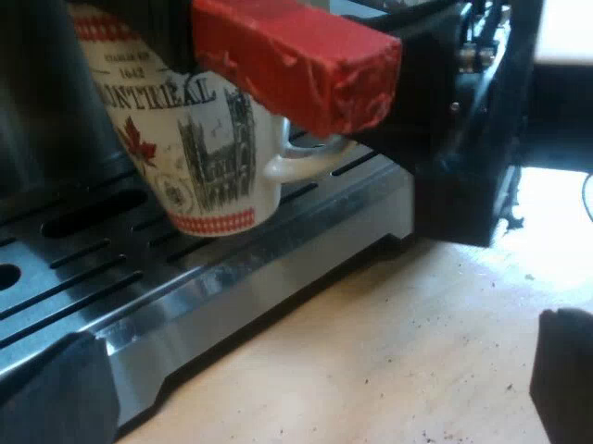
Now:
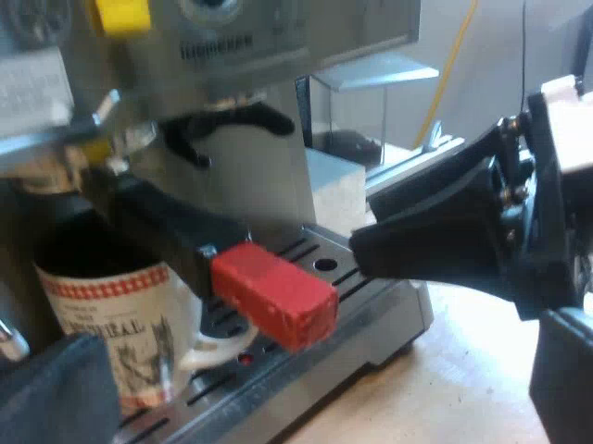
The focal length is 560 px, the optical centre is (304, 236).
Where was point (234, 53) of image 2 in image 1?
out of view
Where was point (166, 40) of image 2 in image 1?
out of view
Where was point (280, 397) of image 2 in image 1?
[282, 263]
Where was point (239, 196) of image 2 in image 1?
hidden
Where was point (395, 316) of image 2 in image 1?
hidden
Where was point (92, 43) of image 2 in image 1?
out of view
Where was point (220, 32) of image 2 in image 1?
out of view
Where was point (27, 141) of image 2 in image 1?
out of view
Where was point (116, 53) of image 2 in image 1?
out of view
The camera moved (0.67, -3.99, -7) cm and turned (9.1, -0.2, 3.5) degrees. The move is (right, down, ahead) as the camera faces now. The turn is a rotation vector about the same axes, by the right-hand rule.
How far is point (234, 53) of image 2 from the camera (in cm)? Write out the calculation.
Match in image 1: out of view, so can't triangulate
Depth by eye ≈ 25.7 cm
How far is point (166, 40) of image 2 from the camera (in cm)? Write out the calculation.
Match in image 1: out of view, so can't triangulate
Depth by eye ≈ 23.1 cm
